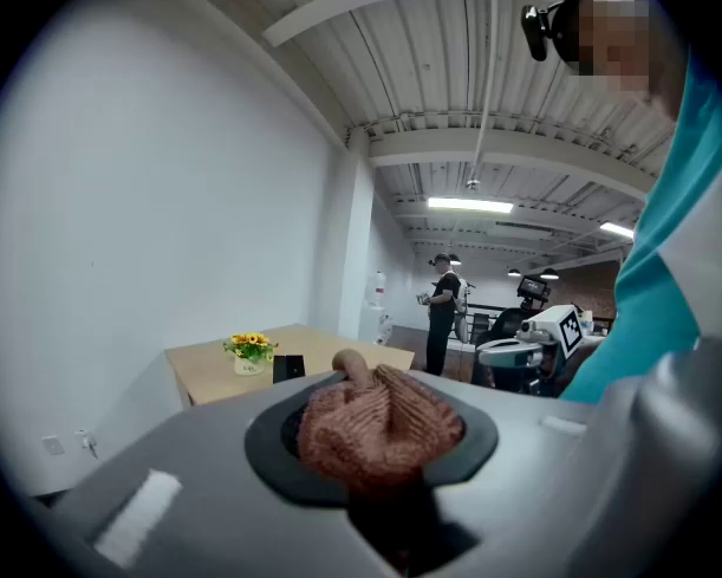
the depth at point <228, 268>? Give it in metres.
0.87
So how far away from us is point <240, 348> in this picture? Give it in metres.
0.59
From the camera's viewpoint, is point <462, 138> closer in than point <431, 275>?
Yep
